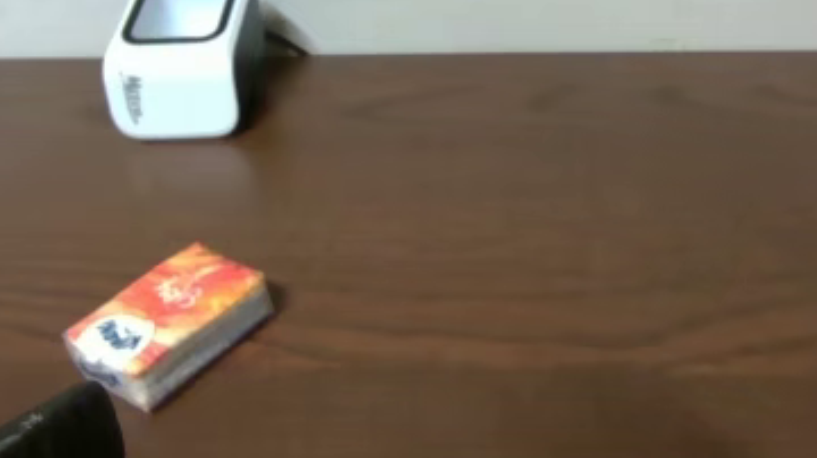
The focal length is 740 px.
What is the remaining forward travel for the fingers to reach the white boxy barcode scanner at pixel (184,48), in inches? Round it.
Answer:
Roughly 15in ahead of the tips.
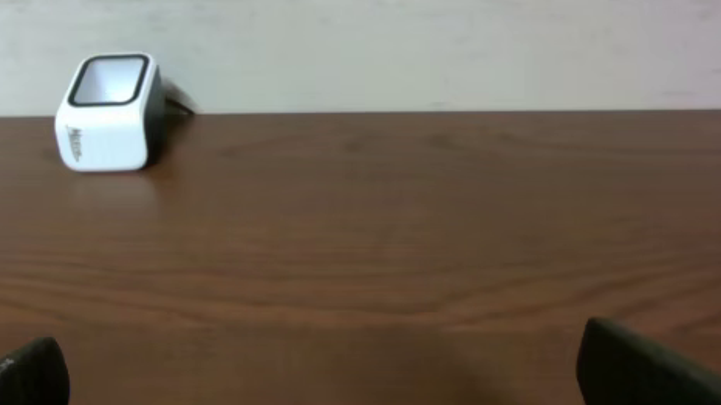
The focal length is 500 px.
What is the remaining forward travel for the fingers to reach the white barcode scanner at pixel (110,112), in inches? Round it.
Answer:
Roughly 15in ahead of the tips.
